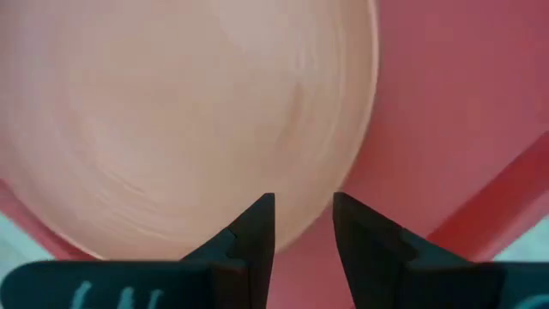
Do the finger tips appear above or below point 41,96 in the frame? below
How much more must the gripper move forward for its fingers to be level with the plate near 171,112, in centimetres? 7.2 centimetres
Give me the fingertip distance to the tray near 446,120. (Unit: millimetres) 99 millimetres
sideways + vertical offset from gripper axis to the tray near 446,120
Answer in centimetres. 8.2 centimetres to the right, 2.1 centimetres up
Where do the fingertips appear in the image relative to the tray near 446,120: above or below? below
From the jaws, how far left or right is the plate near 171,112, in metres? 0.074 metres to the left
